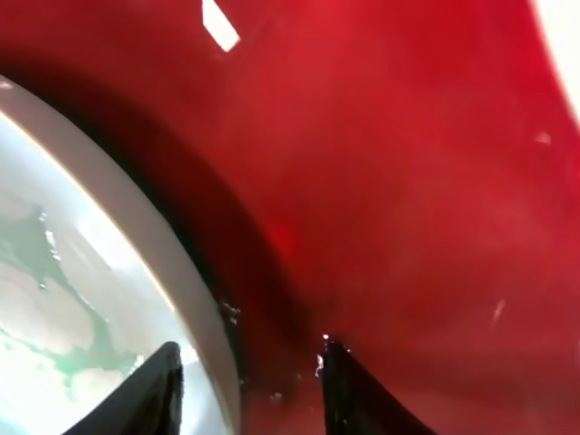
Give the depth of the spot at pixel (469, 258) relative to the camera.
About 76 millimetres

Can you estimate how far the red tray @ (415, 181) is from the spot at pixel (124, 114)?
About 63 millimetres

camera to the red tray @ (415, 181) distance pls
About 72 millimetres

